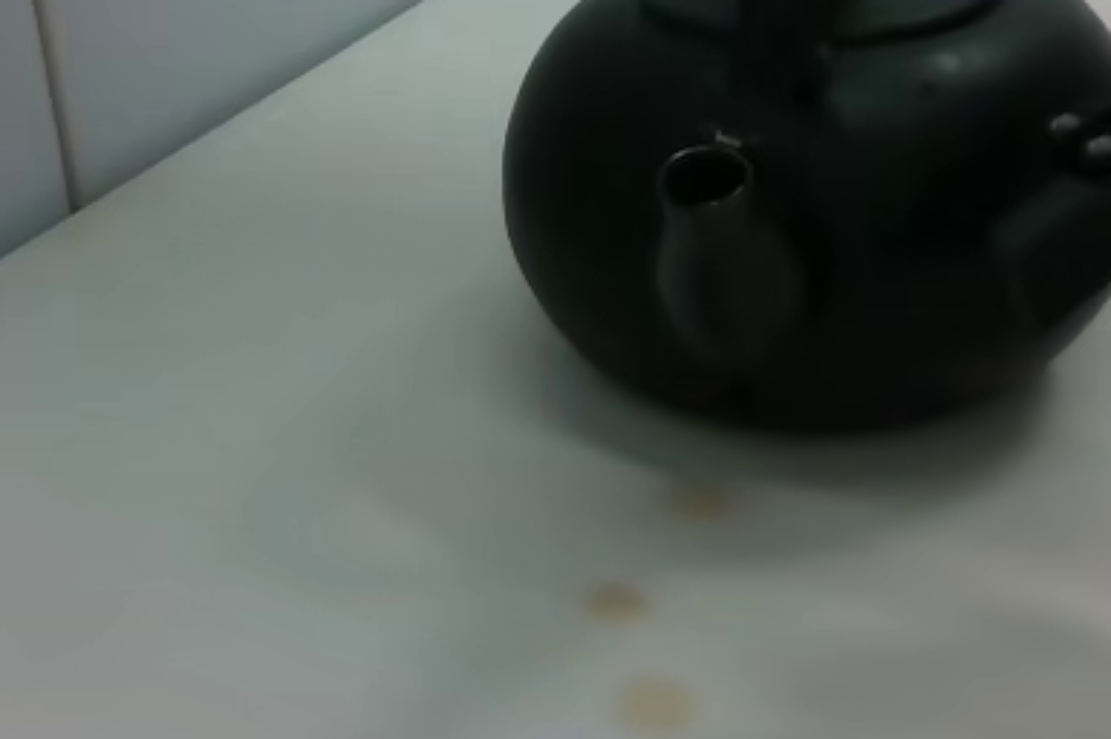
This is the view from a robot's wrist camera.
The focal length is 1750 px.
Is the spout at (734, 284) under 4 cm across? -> yes
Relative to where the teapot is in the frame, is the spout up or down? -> down
